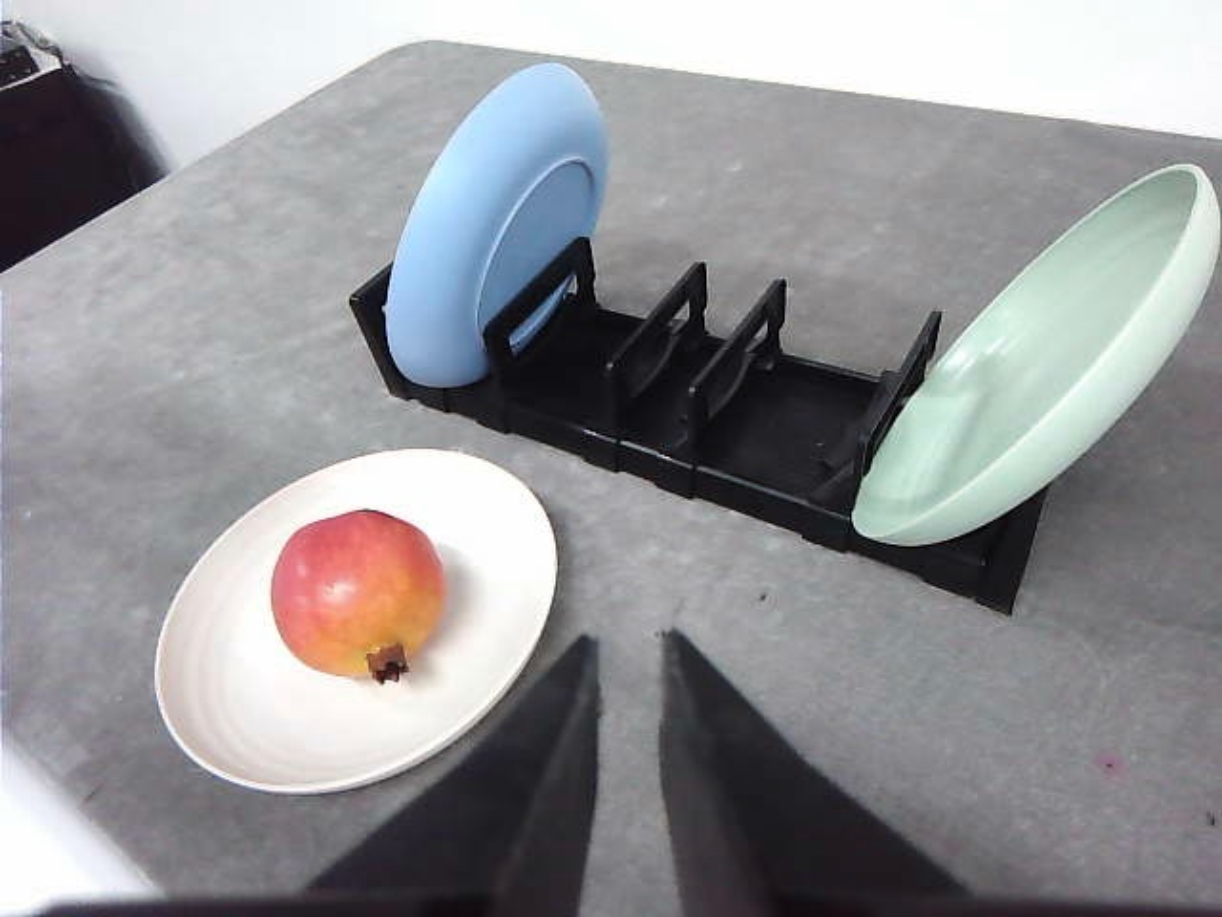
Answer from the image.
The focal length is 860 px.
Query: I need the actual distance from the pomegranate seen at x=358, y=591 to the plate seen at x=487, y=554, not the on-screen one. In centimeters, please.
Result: 9.4 centimeters.
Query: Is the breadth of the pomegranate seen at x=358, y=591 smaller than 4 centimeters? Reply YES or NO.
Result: NO.
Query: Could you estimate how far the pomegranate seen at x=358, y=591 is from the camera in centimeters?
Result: 38.5 centimeters.
